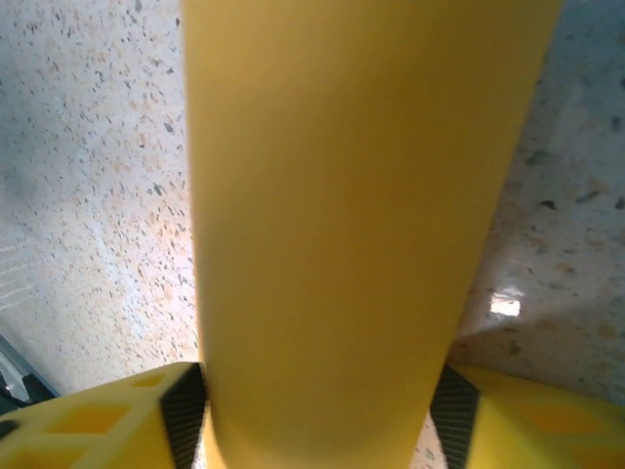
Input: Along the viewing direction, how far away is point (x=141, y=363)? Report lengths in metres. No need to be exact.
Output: 0.21 metres
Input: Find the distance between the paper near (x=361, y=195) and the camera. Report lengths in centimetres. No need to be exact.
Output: 6 centimetres
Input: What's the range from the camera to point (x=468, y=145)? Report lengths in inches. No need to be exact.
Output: 2 inches
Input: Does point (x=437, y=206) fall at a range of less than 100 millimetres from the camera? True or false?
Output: true
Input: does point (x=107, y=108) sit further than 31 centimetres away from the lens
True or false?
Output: false
